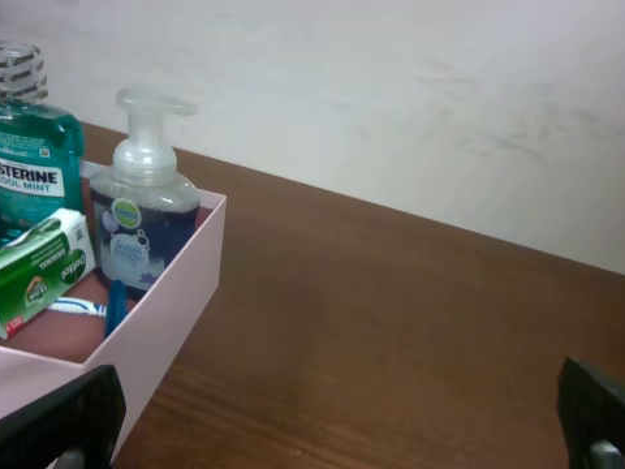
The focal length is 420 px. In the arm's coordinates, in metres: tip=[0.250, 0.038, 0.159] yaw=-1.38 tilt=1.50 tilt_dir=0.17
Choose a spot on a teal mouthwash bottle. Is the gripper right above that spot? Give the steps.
Teal mouthwash bottle: at (26, 134)
Spot straight below the gripper: below the picture
Offset right in the picture ≈ -0.209 m
Offset up in the picture ≈ 0.229 m
Picture right, in the arm's axes = (cos(yaw), sin(yaw)) = (cos(-1.38), sin(-1.38)) = (0.190, -0.982)
Picture up, in the arm's axes = (-sin(yaw), cos(yaw)) = (0.982, 0.190)
Move = offset right * picture right + offset up * picture up = -0.209 * (0.190, -0.982) + 0.229 * (0.982, 0.190) = (0.185, 0.249) m
Target = tip + move = (0.250, 0.038) + (0.185, 0.249) = (0.435, 0.287) m
Distance to move = sqrt(0.185^2 + 0.249^2) = 0.310 m
Lined up (within 0.02 m)? 0.310 >= 0.02, so no
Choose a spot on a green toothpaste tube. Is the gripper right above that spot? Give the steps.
Green toothpaste tube: at (18, 279)
Spot straight below the gripper: below the picture
Offset right in the picture ≈ -0.184 m
Offset up in the picture ≈ 0.164 m
Picture right, in the arm's axes = (cos(yaw), sin(yaw)) = (cos(-1.38), sin(-1.38)) = (0.190, -0.982)
Picture up, in the arm's axes = (-sin(yaw), cos(yaw)) = (0.982, 0.190)
Move = offset right * picture right + offset up * picture up = -0.184 * (0.190, -0.982) + 0.164 * (0.982, 0.190) = (0.126, 0.212) m
Target = tip + move = (0.250, 0.038) + (0.126, 0.212) = (0.376, 0.250) m
Distance to move = sqrt(0.126^2 + 0.212^2) = 0.247 m
Lined up (within 0.02 m)? 0.247 >= 0.02, so no
